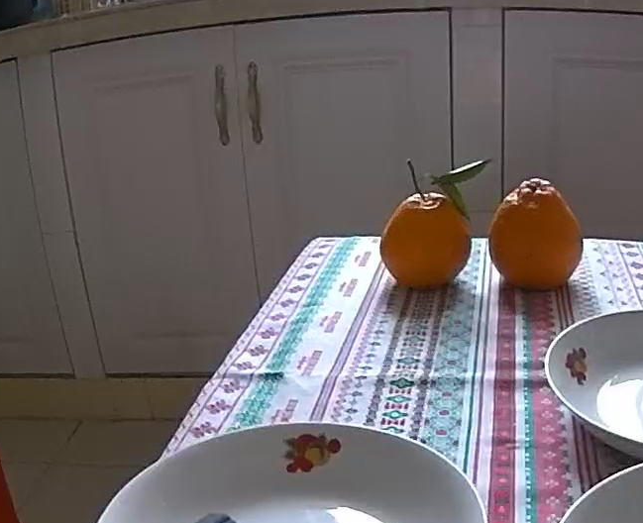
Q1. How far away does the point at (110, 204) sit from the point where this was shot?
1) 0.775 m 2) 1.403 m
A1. 2) 1.403 m

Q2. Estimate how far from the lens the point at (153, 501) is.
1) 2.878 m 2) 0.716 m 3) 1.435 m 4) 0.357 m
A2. 4) 0.357 m

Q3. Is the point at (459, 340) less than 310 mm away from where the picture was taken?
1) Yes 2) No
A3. 2) No

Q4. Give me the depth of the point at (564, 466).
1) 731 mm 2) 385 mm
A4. 2) 385 mm

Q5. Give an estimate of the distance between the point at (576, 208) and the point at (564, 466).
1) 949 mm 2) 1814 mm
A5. 1) 949 mm

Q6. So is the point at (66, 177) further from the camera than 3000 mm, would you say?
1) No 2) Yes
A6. 1) No

